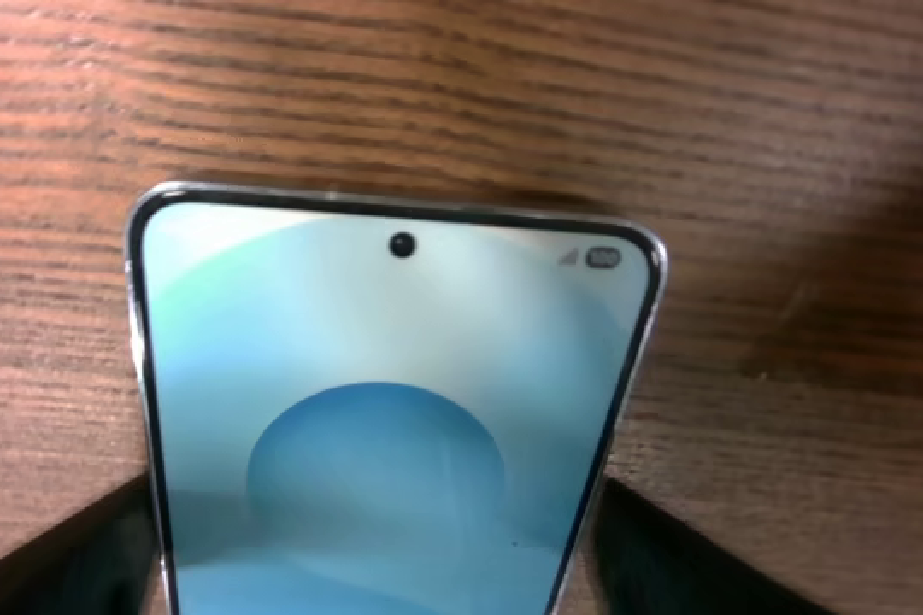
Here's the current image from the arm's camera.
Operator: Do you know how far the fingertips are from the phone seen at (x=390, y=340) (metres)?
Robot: 0.034 m
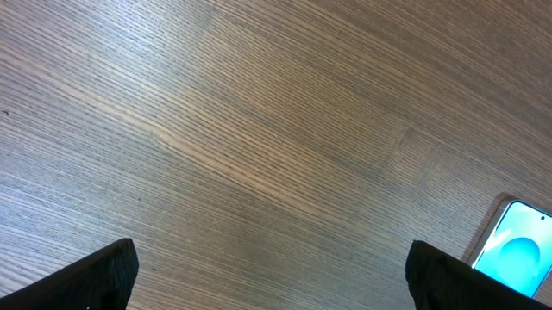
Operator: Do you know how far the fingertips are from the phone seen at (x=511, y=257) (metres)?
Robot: 0.255 m
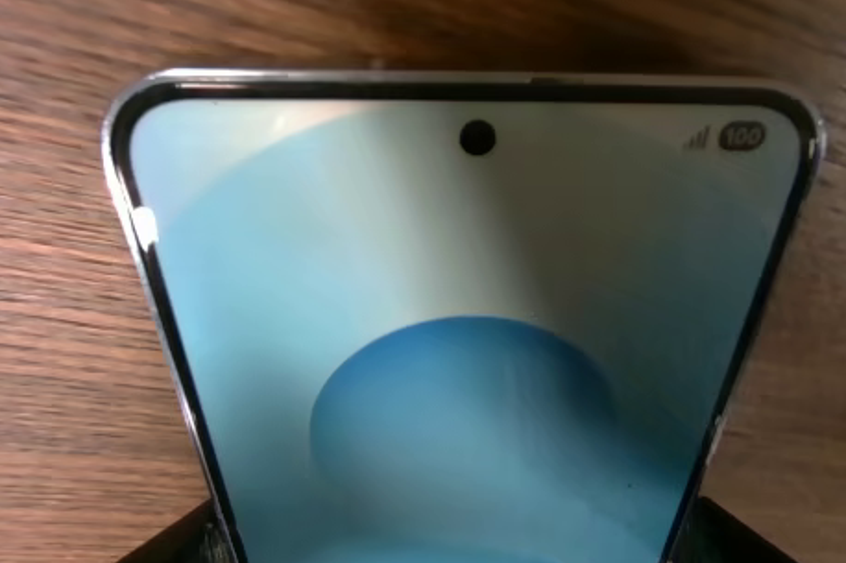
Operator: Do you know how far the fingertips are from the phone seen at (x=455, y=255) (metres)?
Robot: 0.049 m
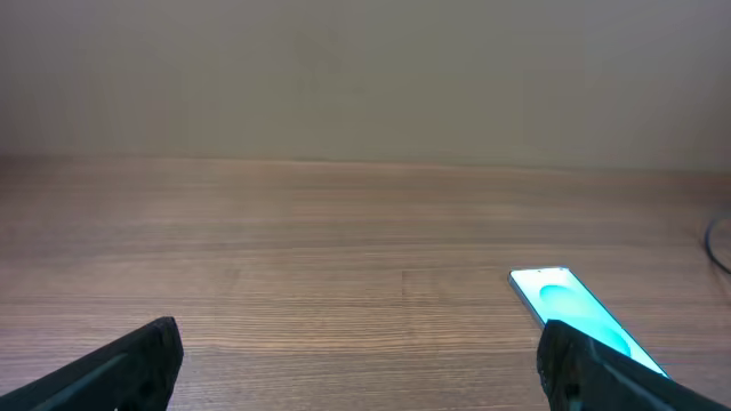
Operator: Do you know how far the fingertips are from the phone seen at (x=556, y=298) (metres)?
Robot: 0.320 m
